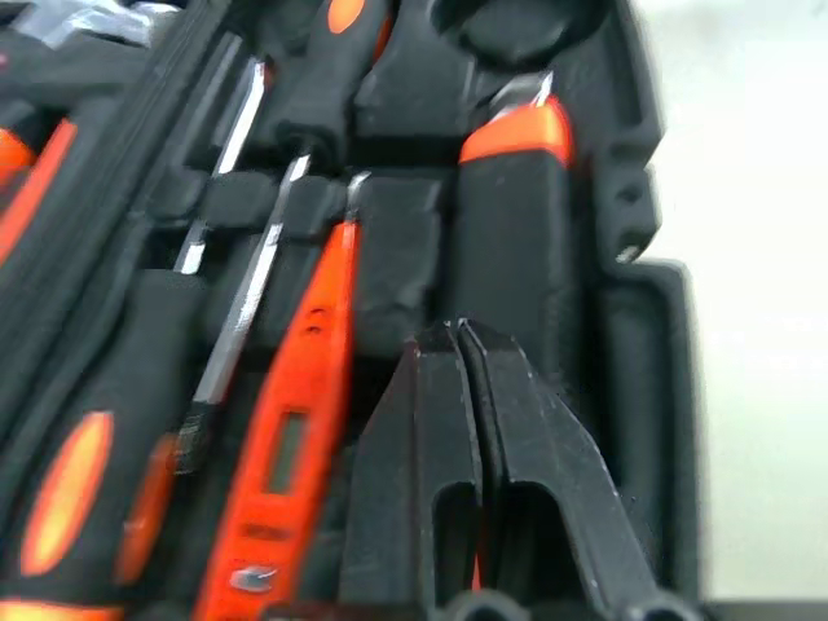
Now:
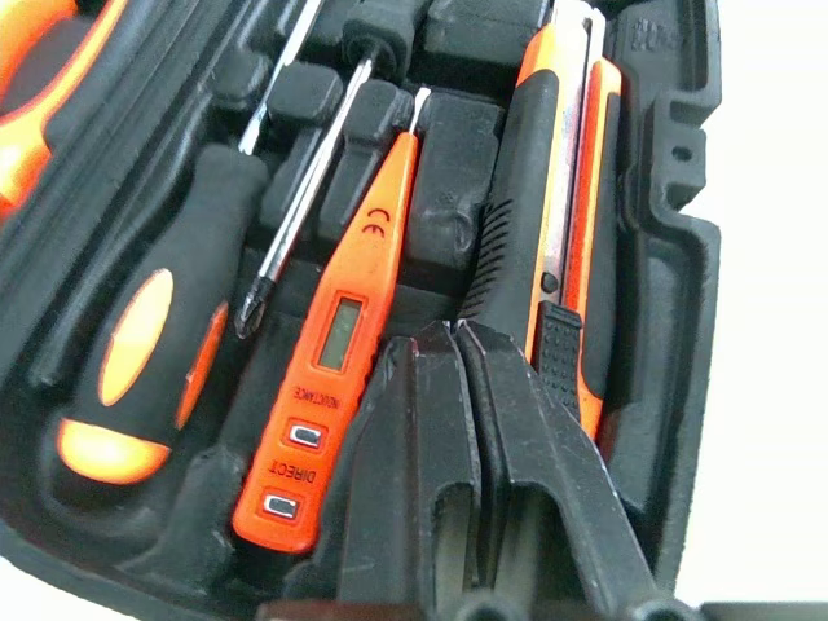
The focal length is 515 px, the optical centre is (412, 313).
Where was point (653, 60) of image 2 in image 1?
[587, 105]
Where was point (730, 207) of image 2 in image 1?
[701, 240]
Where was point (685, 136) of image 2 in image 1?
[628, 178]
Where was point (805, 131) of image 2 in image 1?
[767, 147]
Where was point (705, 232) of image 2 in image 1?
[665, 279]
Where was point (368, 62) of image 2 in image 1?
[300, 159]
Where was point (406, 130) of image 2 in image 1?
[342, 221]
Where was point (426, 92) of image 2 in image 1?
[359, 179]
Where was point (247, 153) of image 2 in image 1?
[184, 271]
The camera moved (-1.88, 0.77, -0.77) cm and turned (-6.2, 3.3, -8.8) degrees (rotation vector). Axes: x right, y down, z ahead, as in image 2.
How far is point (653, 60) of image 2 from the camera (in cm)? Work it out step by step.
Same point in image 1: (587, 105)
Lens distortion: small
Without the rotation = (587, 105) rotated by (6.2, -3.3, 8.8) degrees = (597, 71)
Shift in x = 597 − 653 = -56 px
Pixels from centre = 597 − 412 = 185 px
Depth = (focal length × move right − pixels from centre × move ahead) ÷ shift = (515 × (-1.88) − 185 × (-0.77)) ÷ (-56) = (-968.2 − (-142.45)) ÷ (-56) = -825.75 ÷ (-56) = 14.7 cm
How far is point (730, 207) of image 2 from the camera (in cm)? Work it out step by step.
Same point in image 1: (701, 240)
Lens distortion: small
Without the rotation = (701, 240) rotated by (6.2, -3.3, 8.8) degrees = (679, 228)
Shift in x = 679 − 730 = -51 px
Pixels from centre = 679 − 412 = 267 px
Depth = (focal length × move right − pixels from centre × move ahead) ÷ shift = (515 × (-1.88) − 267 × (-0.77)) ÷ (-51) = (-968.2 − (-205.59)) ÷ (-51) = -762.61 ÷ (-51) = 15.0 cm
